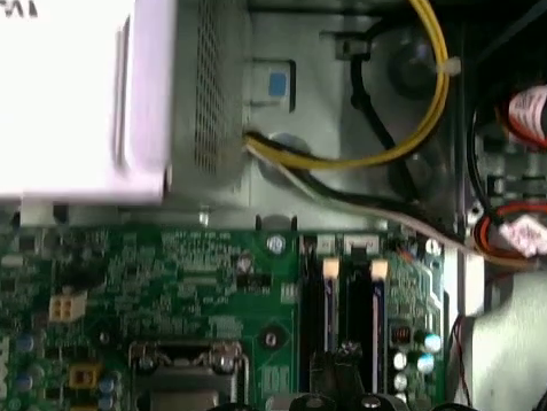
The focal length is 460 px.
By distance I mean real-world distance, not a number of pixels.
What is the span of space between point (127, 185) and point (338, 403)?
0.263 feet

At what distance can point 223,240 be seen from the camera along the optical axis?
212mm

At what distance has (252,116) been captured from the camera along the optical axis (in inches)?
8.82

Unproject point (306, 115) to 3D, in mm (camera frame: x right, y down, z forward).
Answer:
(17, -45, 223)

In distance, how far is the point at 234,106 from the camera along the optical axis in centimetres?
15.7

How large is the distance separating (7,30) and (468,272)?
204 mm

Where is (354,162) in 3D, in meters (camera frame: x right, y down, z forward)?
(0.032, -0.017, 0.177)

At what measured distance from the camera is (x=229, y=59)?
5.54 inches

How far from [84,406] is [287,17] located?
0.203 meters

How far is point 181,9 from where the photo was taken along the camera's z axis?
0.075 meters

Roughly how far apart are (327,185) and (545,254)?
10.4 cm

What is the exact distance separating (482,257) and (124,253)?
0.552 feet

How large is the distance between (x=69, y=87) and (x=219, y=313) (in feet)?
0.510

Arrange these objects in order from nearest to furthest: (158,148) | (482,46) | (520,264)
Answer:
1. (158,148)
2. (520,264)
3. (482,46)

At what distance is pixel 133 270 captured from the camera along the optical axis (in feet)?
0.697

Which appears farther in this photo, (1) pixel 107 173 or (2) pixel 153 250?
(2) pixel 153 250

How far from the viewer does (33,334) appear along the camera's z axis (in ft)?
0.696

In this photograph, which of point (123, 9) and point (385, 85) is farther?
point (385, 85)

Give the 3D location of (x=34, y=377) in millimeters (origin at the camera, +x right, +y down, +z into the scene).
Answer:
(-106, 76, 211)

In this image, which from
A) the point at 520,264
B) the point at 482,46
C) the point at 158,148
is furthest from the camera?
the point at 482,46

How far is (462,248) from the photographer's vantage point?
19.8 centimetres

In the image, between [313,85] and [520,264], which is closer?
[520,264]

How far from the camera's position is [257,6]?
22.1cm
